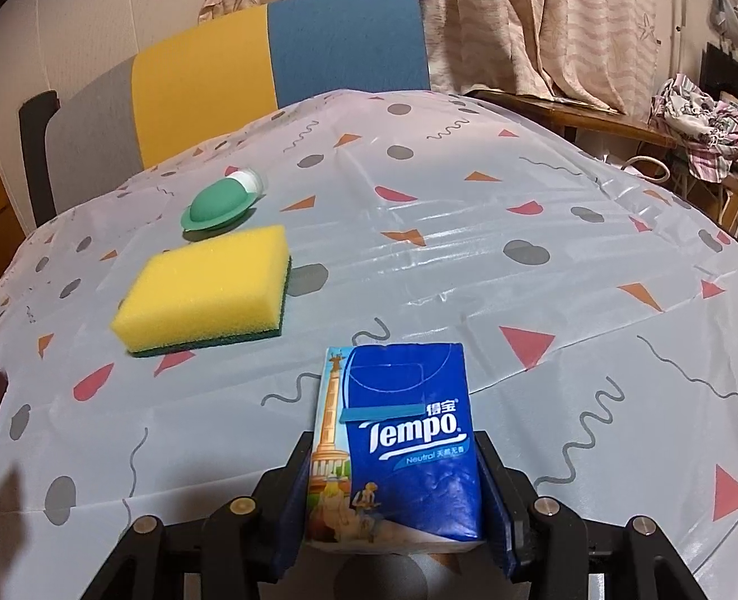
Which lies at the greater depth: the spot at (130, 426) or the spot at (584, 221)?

The spot at (584, 221).

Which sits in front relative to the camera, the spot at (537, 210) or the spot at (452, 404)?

The spot at (452, 404).

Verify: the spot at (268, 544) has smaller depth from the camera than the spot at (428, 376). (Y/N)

Y.

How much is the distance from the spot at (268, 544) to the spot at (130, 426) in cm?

~12.5 centimeters.

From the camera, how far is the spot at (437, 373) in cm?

~11.5 centimeters.

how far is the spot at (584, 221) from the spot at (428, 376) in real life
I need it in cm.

~22.2 centimeters.

